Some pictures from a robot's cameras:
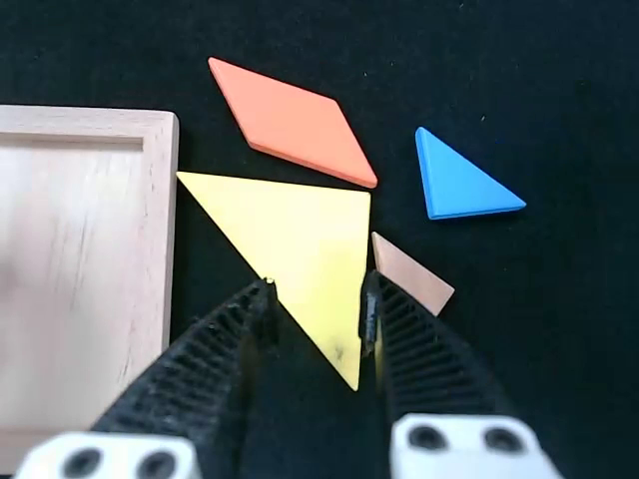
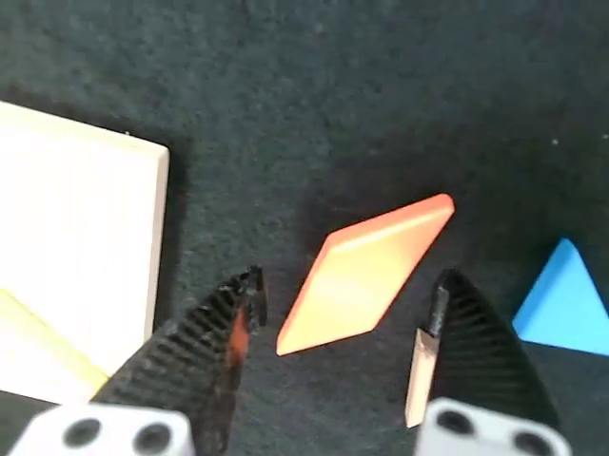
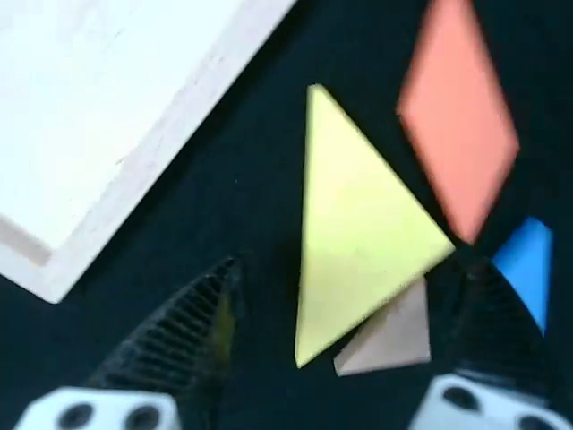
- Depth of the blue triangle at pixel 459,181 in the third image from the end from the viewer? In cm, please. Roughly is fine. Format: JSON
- {"estimate_cm": 16}
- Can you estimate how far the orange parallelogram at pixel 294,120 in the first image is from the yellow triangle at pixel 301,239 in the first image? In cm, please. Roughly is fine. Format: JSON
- {"estimate_cm": 4}
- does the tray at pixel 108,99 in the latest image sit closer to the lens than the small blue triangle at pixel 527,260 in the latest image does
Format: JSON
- {"estimate": true}
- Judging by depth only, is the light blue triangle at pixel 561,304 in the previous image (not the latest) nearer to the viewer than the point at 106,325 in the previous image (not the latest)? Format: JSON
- {"estimate": true}
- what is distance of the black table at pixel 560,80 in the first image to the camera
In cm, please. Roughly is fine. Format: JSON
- {"estimate_cm": 18}
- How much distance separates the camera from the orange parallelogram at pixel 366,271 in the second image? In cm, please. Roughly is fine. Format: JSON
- {"estimate_cm": 13}
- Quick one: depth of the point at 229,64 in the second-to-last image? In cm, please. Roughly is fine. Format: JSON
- {"estimate_cm": 10}
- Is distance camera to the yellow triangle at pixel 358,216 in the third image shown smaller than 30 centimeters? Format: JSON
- {"estimate": true}
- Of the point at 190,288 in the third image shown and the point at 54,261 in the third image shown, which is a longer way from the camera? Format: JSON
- {"estimate": "point at 54,261 in the third image shown"}
